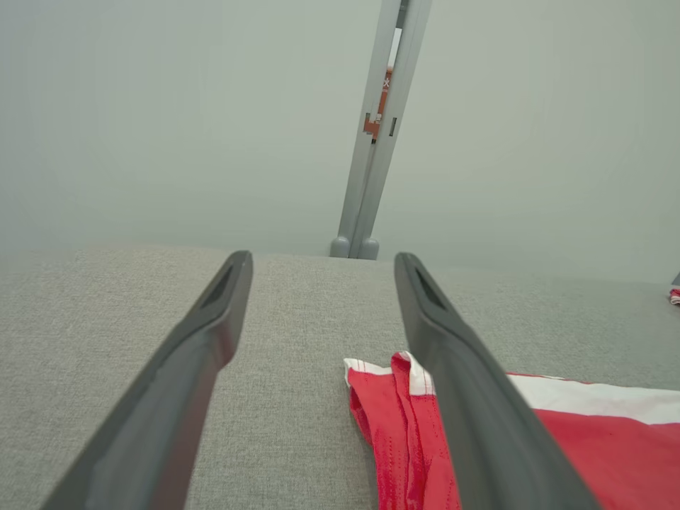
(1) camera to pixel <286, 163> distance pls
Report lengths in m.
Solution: approx. 0.646 metres
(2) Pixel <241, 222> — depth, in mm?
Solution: approx. 694 millimetres
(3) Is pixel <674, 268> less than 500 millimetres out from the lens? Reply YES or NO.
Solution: NO
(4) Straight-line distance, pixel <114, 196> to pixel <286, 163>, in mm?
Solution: approx. 336 millimetres
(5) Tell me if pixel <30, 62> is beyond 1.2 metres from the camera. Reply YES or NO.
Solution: NO
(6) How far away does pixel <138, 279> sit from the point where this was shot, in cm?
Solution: approx. 32.8 centimetres
